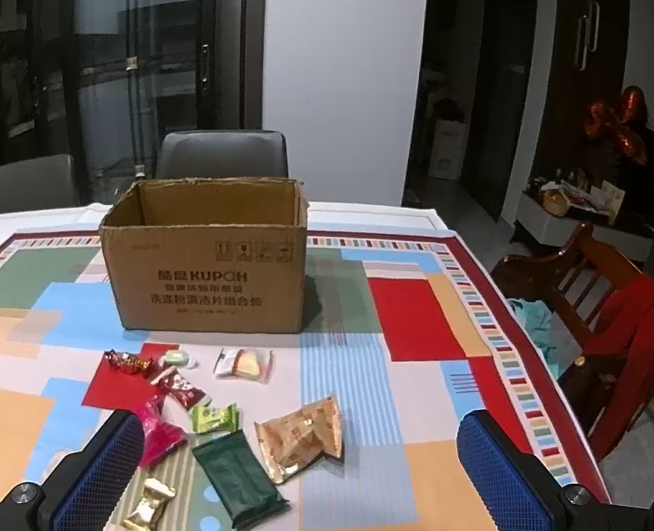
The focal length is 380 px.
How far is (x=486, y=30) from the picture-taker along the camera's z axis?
2749mm

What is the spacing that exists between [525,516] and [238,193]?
49.6 centimetres

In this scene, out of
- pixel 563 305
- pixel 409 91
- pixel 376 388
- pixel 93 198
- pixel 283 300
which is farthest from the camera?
pixel 93 198

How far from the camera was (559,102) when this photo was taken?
1.993 meters

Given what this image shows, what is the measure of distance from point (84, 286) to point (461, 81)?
369.7 centimetres

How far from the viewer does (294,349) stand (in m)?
0.440

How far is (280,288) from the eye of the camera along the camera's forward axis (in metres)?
0.422

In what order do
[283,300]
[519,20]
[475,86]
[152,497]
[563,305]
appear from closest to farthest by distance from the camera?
[152,497], [283,300], [563,305], [519,20], [475,86]

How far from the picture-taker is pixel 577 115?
2.003m

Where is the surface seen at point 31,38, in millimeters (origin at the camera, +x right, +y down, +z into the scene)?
(-1358, -1135, 1171)

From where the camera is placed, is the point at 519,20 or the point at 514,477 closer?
the point at 514,477

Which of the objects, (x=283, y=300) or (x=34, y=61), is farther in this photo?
(x=34, y=61)

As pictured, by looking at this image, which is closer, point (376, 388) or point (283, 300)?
point (376, 388)

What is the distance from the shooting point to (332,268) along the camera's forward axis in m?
0.604

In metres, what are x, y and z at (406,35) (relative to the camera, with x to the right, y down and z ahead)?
(0.308, -0.865, 1.234)

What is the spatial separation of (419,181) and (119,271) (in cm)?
328.7

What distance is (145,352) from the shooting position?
1.332 ft

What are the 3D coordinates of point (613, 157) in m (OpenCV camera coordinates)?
(2.019, -0.802, 2.074)

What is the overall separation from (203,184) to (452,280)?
40.9 centimetres

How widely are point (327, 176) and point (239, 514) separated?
54.68 inches

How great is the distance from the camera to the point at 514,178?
2509 millimetres

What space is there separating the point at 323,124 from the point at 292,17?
0.440 meters

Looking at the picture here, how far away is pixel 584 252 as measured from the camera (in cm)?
75.1
